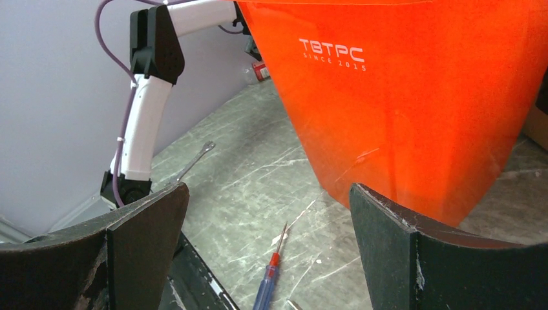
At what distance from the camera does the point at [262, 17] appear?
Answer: It's roughly 29.0 cm from the lens.
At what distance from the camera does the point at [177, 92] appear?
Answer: It's roughly 81.6 cm from the lens.
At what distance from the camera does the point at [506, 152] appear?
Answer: It's roughly 39.1 cm from the lens.
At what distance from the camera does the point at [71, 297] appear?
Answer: It's roughly 6.8 cm from the lens.
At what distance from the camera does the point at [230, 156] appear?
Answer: It's roughly 70.0 cm from the lens.
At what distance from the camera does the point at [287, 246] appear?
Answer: It's roughly 47.4 cm from the lens.
